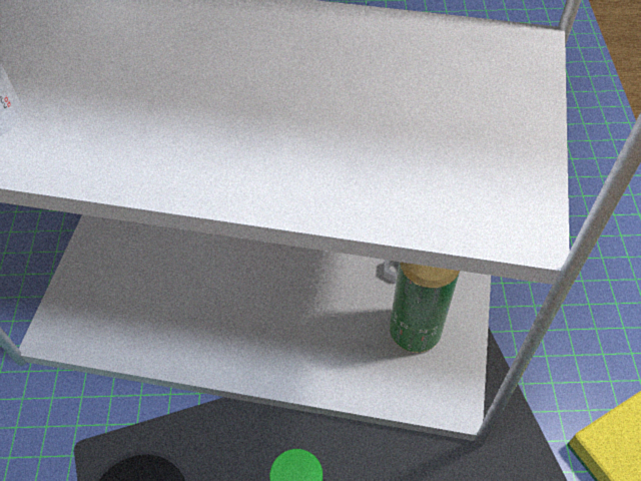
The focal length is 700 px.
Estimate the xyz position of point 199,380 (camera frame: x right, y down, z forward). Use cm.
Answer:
(-11.8, 13.7, 67.9)

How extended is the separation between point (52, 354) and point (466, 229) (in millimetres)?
464

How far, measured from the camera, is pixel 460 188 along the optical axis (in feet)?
1.464

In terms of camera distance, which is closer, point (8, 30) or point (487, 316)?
point (8, 30)

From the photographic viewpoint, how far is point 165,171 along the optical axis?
0.457 m

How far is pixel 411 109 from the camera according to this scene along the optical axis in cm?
48.7

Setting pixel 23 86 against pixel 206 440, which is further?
pixel 206 440

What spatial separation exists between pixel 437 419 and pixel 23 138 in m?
0.432

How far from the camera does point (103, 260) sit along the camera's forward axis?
761 millimetres

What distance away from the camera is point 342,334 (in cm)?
70.6

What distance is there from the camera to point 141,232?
2.562ft

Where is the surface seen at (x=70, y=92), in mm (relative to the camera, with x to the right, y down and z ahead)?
(-180, -106, 500)

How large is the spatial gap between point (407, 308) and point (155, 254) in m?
0.297

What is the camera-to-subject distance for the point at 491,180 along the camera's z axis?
1.476 feet

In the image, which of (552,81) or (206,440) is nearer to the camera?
(552,81)

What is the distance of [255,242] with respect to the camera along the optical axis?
772 millimetres

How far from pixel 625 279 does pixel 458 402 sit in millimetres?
251

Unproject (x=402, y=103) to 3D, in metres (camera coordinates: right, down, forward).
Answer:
(0.058, -0.096, 0.491)

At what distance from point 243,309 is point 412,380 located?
187mm

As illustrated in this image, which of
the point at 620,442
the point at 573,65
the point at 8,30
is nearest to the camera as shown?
the point at 8,30

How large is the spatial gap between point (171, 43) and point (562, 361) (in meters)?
0.485

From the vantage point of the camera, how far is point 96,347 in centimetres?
70.1

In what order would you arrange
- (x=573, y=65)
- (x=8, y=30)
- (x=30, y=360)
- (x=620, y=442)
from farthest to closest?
(x=573, y=65) > (x=30, y=360) > (x=620, y=442) > (x=8, y=30)
